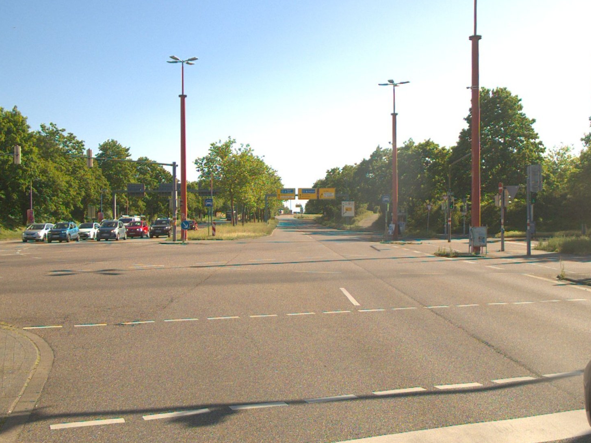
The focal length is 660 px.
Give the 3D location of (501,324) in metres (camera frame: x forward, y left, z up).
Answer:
(10.37, -3.24, -1.54)

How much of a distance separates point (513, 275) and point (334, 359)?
12.9 meters

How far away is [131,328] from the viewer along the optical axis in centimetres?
961

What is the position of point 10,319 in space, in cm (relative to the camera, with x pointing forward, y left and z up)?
(1039, 455, -149)

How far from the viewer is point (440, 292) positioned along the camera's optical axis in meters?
14.6

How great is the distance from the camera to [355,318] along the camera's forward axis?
1082 centimetres

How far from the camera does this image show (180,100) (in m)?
47.6

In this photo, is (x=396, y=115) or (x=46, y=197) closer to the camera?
(x=396, y=115)

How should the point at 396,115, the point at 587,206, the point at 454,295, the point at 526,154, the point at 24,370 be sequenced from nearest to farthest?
the point at 24,370
the point at 454,295
the point at 396,115
the point at 526,154
the point at 587,206

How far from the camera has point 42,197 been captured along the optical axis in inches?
2899

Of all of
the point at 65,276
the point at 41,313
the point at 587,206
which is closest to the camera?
the point at 41,313

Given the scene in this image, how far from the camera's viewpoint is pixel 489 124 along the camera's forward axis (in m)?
65.6

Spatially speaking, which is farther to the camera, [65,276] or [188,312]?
[65,276]

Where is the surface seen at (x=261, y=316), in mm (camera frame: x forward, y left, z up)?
(10873, 559, -1508)

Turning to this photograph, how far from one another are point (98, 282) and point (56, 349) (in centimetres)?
839

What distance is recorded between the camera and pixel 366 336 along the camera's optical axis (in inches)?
357

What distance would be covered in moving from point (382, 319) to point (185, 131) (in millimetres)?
39025

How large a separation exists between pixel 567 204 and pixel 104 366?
6794 cm

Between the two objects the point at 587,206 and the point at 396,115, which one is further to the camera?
the point at 587,206

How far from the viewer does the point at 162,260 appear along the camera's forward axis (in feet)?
83.3

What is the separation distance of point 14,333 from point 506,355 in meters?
6.49

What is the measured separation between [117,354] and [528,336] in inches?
219

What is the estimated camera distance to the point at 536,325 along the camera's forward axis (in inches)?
399
